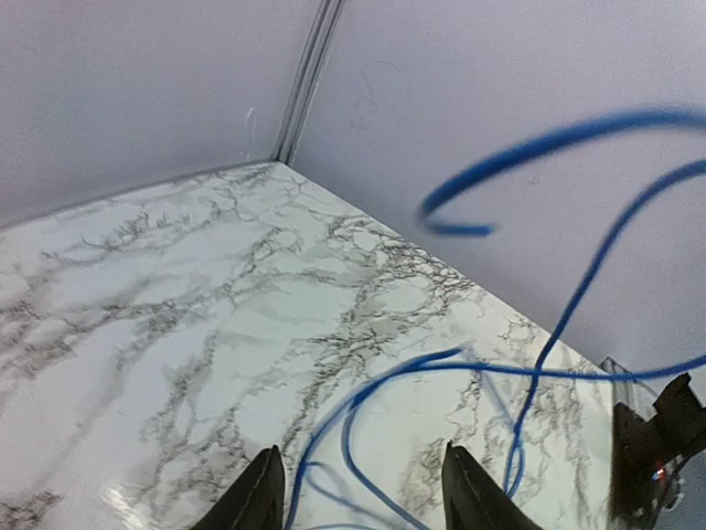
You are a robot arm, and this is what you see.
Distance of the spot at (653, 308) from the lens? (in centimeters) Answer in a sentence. The spot at (653, 308) appears at a camera distance of 47.0 cm.
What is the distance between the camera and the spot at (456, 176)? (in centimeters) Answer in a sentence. The z-distance from the camera to the spot at (456, 176) is 57.7 cm.
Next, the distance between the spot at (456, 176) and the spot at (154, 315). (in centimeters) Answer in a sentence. The spot at (456, 176) and the spot at (154, 315) are 48.0 cm apart.
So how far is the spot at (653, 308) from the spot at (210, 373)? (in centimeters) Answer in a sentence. The distance of the spot at (653, 308) from the spot at (210, 373) is about 62.6 cm.
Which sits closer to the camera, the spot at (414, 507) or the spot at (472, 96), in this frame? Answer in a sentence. For the spot at (414, 507) versus the spot at (472, 96), closer to the camera is the spot at (414, 507).
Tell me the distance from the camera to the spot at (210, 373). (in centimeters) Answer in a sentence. The z-distance from the camera to the spot at (210, 373) is 28.2 cm.
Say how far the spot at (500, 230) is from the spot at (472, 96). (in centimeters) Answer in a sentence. Between the spot at (500, 230) and the spot at (472, 96), the distance is 21.7 cm.
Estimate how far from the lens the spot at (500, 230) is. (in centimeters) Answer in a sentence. The range from the camera to the spot at (500, 230) is 56.8 cm.
